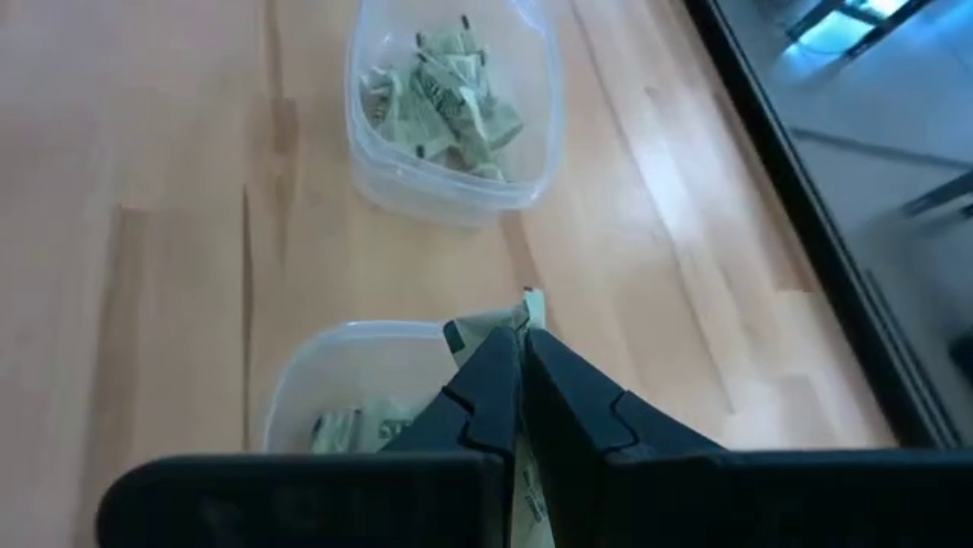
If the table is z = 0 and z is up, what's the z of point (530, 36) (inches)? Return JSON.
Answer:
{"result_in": 1.4}
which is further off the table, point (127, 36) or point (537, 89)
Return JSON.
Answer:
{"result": "point (537, 89)"}
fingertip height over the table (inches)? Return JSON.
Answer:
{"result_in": 3.8}
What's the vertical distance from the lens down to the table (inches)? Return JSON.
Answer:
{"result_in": 7.5}
